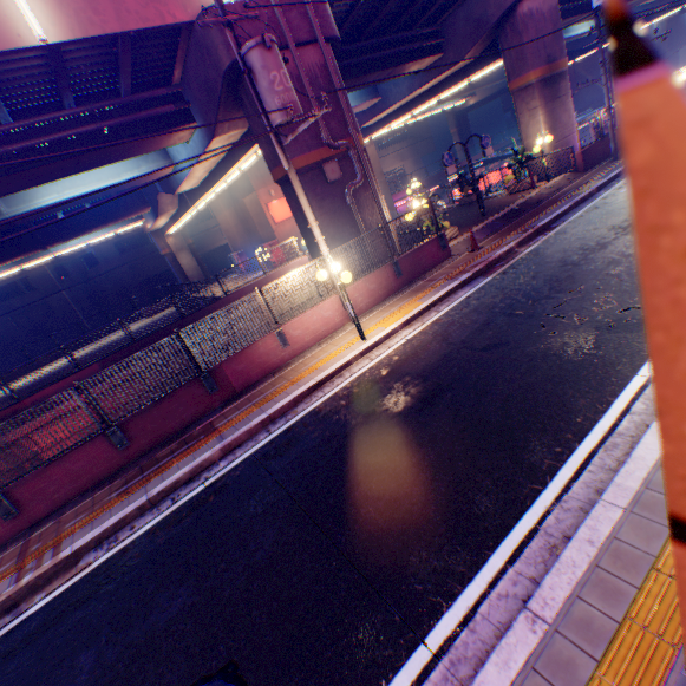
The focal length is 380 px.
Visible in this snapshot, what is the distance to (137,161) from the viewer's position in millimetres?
17883

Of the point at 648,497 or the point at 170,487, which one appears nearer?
the point at 648,497

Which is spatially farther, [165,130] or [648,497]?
[165,130]

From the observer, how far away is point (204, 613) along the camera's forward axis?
4827mm

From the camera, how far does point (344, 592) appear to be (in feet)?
14.1

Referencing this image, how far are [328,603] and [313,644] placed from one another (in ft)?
1.30

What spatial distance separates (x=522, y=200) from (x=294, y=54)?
1127 cm

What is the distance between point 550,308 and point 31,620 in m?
10.8

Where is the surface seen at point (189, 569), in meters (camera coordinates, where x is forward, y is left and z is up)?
(5.60, 2.23, -3.31)

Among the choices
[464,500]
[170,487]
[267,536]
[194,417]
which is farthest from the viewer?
[194,417]

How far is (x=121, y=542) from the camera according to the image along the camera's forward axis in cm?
688

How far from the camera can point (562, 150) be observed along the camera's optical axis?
17.6 metres

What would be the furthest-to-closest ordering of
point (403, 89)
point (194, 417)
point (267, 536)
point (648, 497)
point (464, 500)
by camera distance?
point (403, 89), point (194, 417), point (267, 536), point (464, 500), point (648, 497)

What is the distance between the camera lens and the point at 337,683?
3.55 m

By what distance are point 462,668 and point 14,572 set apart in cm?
801

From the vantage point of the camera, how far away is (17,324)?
41571 mm

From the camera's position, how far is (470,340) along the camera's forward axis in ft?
27.1

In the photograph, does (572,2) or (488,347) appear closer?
(488,347)

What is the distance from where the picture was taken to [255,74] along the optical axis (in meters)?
8.48

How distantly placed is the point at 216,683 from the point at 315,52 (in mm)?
14905

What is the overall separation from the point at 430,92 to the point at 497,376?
22934 millimetres

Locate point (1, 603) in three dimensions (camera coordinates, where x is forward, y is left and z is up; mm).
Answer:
(6438, 5638, -4319)

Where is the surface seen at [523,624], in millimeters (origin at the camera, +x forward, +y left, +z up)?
(3165, -1528, -2367)
